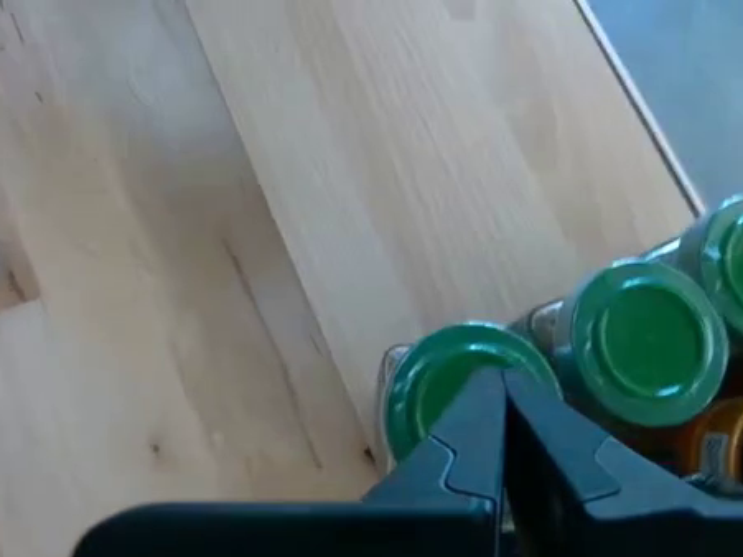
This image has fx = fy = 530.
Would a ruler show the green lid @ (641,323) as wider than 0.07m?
No.
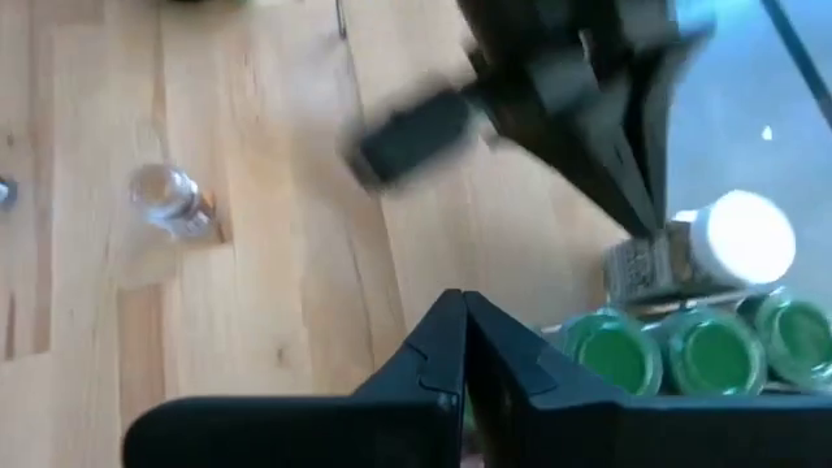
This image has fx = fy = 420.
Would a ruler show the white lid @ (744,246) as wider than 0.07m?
No.
